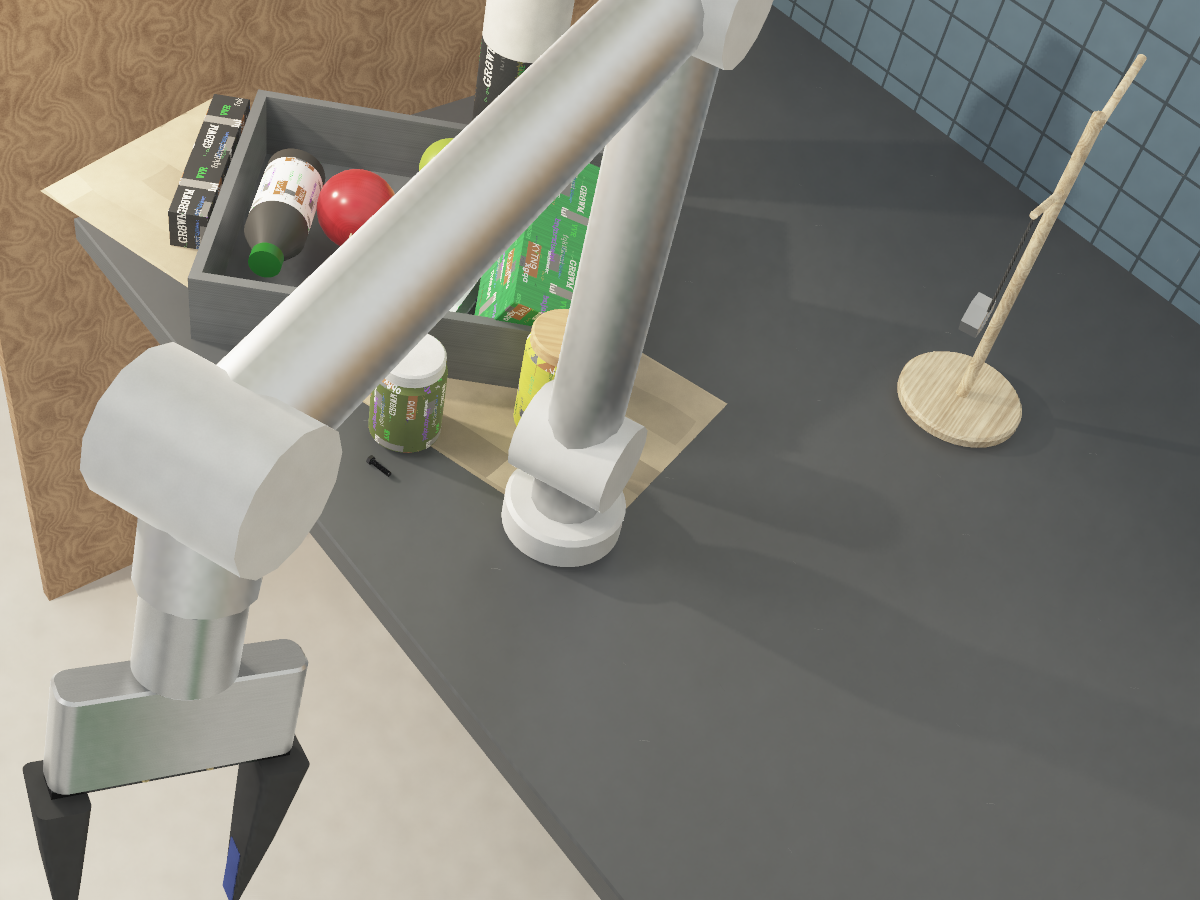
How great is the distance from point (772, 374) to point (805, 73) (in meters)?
0.565

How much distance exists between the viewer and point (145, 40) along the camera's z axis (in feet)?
5.493

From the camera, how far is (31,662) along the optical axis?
2.159m

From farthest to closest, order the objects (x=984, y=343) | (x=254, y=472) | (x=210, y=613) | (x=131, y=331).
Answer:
(x=131, y=331), (x=984, y=343), (x=210, y=613), (x=254, y=472)

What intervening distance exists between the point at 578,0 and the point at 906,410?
3.147 ft

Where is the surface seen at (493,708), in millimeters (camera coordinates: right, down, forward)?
(-83, 202, 1137)

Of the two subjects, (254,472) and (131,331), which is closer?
(254,472)

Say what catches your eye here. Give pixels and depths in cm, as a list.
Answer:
- bottle (283, 210): 133.9 cm
- box (206, 170): 144.9 cm

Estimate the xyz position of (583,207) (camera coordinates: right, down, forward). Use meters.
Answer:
(-0.016, -0.229, 1.371)

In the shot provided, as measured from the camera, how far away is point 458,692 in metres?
1.142

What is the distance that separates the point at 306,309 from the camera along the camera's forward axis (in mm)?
694

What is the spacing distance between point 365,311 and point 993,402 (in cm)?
90.9

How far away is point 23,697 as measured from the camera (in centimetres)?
211.8

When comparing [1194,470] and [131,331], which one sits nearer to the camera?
[1194,470]

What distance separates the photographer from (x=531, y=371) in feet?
4.184

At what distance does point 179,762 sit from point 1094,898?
0.720 meters

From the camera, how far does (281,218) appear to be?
4.378 ft

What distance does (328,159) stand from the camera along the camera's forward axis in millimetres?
1548
